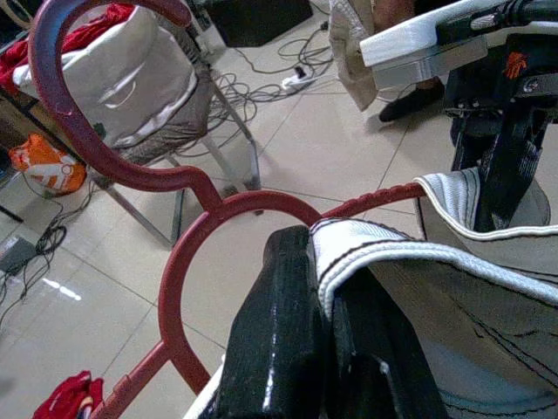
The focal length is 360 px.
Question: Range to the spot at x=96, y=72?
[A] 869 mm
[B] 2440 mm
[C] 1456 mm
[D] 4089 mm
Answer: A

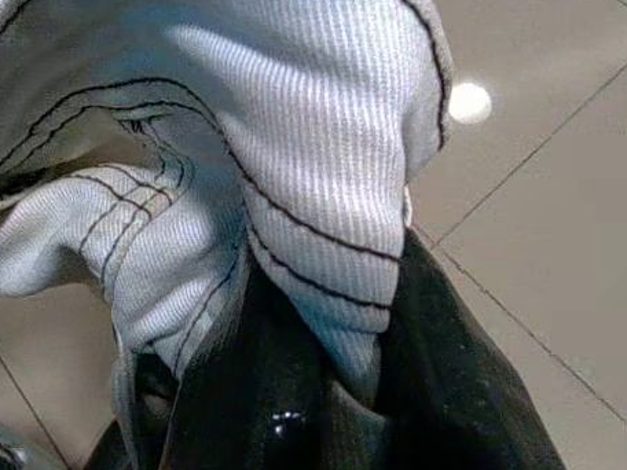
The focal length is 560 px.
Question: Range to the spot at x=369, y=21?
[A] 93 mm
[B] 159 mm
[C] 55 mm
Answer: C

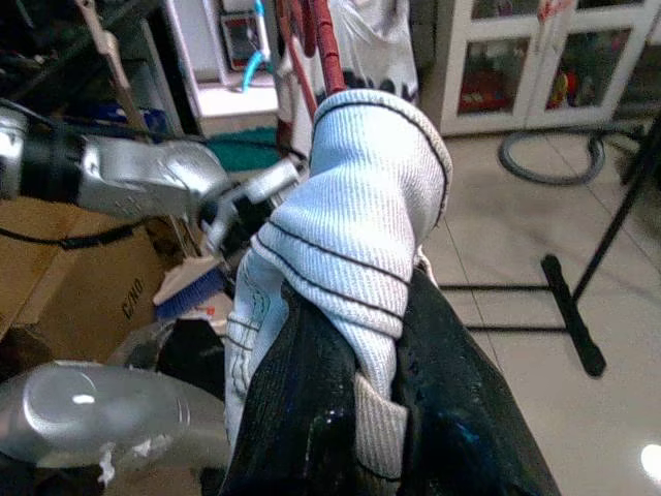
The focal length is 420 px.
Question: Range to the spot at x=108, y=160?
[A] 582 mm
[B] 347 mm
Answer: B

